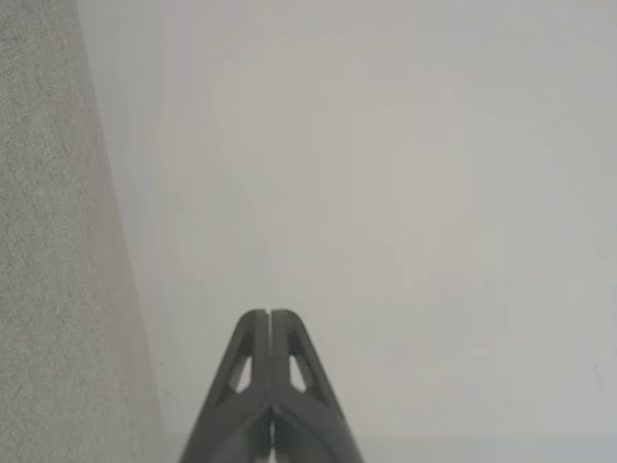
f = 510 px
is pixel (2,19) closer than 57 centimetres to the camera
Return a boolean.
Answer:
true
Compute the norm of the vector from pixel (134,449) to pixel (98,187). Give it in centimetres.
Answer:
22.9 centimetres
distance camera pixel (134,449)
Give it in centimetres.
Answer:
42.4 centimetres
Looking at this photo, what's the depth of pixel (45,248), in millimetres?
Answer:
262 millimetres
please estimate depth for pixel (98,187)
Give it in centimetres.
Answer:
35.7 centimetres
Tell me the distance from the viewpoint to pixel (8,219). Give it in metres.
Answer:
0.227 metres
